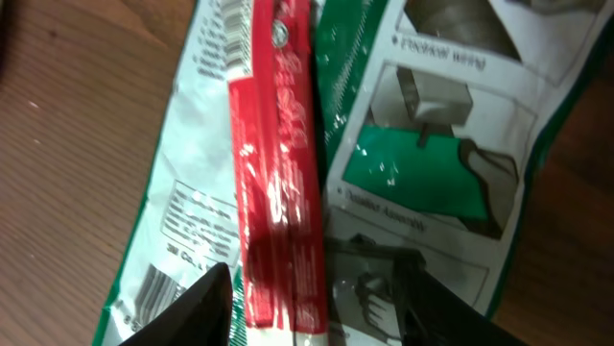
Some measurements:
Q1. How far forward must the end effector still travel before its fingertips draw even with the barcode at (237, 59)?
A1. About 3.2cm.

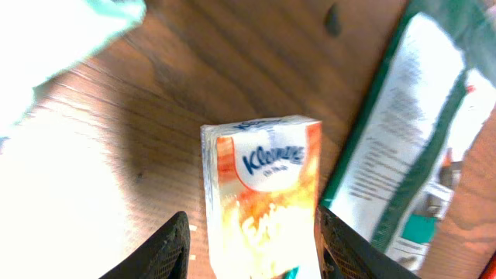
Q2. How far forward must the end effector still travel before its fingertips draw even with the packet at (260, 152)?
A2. About 2.0cm.

